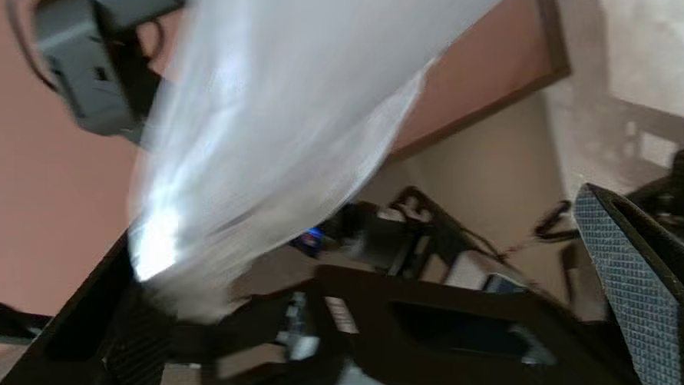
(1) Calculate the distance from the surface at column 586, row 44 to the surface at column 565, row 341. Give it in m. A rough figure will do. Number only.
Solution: 0.61
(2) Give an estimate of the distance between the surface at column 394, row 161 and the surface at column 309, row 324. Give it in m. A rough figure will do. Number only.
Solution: 0.62
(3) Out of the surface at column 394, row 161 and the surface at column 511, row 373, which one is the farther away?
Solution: surface at column 394, row 161
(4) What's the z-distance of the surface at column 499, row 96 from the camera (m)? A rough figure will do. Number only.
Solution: 0.92
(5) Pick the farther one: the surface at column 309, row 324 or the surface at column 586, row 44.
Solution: surface at column 586, row 44
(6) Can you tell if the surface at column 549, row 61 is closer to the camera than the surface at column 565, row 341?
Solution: no
